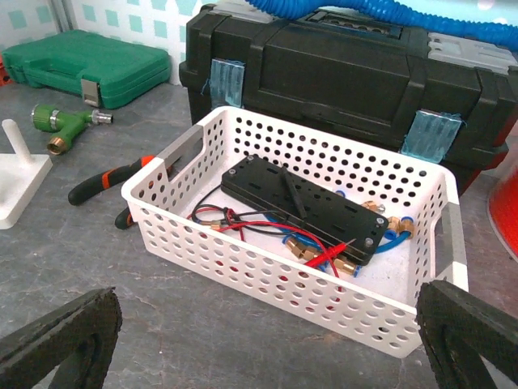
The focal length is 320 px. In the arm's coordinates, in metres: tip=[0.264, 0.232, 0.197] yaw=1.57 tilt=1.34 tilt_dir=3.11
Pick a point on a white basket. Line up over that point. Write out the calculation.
White basket: at (371, 309)
Going straight down, the gripper lands: below the image
Error right in the image ~ 0.098 m
Error up in the image ~ 0.074 m
Image right, in the arm's axes = (cos(yaw), sin(yaw)) = (cos(1.57), sin(1.57)) = (0.001, 1.000)
Image up, in the arm's axes = (-sin(yaw), cos(yaw)) = (-1.000, 0.001)
Move = error right * image right + error up * image up = 0.098 * (0.001, 1.000) + 0.074 * (-1.000, 0.001) = (-0.074, 0.098) m
Target = tip + move = (0.264, 0.232) + (-0.074, 0.098) = (0.190, 0.330) m
Distance to move = sqrt((-0.074)**2 + 0.098**2) = 0.123 m
Lined up before the move (within 0.02 m)? 0.123 >= 0.02, so no
